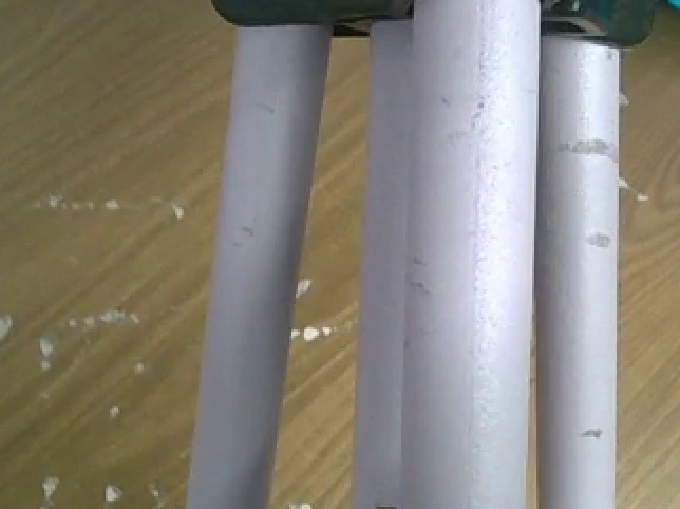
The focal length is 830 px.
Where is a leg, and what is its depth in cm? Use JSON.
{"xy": [279, 62], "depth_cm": 11.0}
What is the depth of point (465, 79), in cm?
8.7
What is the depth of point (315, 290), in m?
0.28
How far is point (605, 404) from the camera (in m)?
0.12
